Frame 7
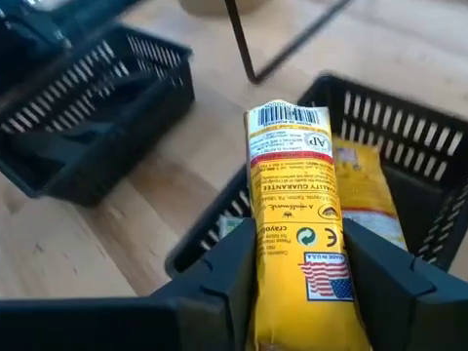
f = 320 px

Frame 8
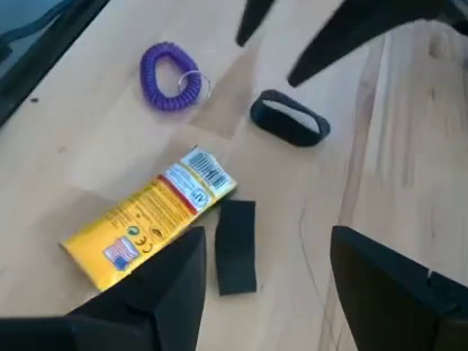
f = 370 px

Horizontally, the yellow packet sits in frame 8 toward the left.
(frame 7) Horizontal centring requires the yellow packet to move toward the left.
